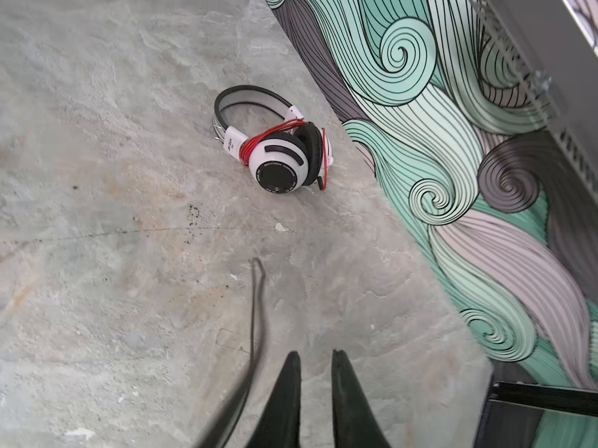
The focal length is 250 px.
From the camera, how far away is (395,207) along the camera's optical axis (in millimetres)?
635

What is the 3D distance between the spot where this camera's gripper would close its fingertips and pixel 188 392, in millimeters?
295

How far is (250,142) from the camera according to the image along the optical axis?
40.2cm

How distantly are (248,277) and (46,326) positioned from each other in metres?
0.218

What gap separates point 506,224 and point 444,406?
0.365 meters

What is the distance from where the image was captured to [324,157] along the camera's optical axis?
0.426 m

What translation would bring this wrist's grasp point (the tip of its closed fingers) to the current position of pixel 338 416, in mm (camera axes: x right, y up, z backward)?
(8, -14, 7)

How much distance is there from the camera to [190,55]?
48.0 cm

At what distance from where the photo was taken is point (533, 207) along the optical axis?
0.441 meters

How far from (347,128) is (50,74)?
0.550 metres

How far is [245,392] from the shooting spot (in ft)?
1.122

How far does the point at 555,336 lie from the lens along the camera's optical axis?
495mm

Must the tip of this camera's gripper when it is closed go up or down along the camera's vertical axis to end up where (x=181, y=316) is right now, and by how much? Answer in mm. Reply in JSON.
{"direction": "down", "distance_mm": 62}

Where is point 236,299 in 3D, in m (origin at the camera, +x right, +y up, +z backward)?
(-0.089, -0.102, -0.376)

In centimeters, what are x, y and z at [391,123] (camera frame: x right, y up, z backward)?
(21.7, 22.2, -57.2)

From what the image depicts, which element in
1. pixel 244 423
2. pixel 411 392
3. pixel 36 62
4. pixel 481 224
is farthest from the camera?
pixel 481 224

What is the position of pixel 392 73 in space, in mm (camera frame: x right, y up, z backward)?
(204, 306, -530)

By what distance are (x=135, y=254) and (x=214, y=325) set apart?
0.133 meters

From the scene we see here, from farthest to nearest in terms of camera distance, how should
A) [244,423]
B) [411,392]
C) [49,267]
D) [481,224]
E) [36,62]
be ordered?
[481,224], [411,392], [36,62], [244,423], [49,267]

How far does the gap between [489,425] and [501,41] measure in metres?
0.746

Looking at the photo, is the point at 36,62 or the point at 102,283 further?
the point at 36,62

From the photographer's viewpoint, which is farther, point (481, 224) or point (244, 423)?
point (481, 224)

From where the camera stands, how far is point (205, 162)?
1.393 ft

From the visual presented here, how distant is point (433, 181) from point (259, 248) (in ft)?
1.364

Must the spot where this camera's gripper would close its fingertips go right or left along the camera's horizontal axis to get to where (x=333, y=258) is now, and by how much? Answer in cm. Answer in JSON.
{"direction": "right", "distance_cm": 6.3}

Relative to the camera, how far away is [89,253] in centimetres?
31.7

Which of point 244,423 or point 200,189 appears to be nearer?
point 244,423
